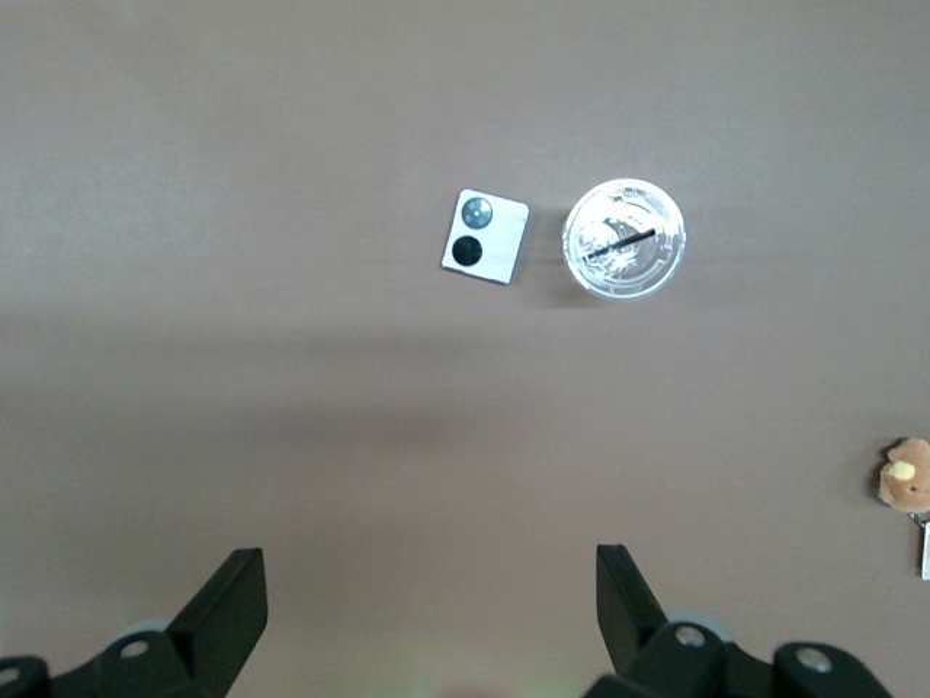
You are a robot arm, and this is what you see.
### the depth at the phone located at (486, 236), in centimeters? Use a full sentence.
The depth of the phone located at (486, 236) is 59.3 centimeters.

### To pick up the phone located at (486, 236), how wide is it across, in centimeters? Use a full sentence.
The estimated width of the phone located at (486, 236) is 7.5 centimeters.

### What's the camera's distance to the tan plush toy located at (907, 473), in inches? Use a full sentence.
In this image, the depth of the tan plush toy located at (907, 473) is roughly 22.9 inches.

